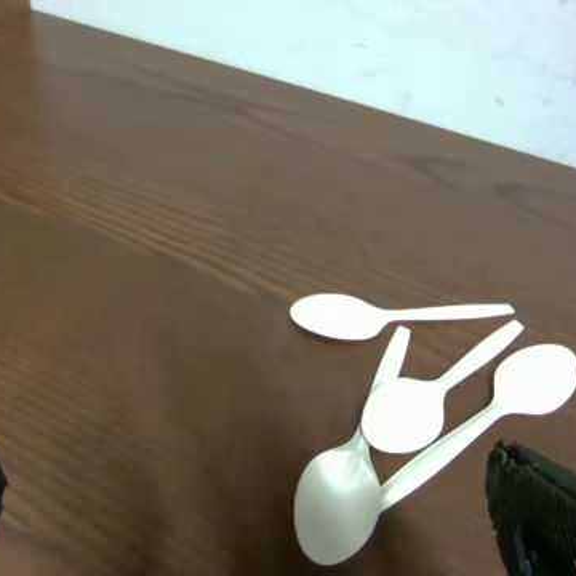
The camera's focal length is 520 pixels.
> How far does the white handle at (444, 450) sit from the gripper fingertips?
20.6 cm away.
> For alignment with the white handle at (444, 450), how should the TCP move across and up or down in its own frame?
Shift 10.6 cm right and 11.8 cm down.
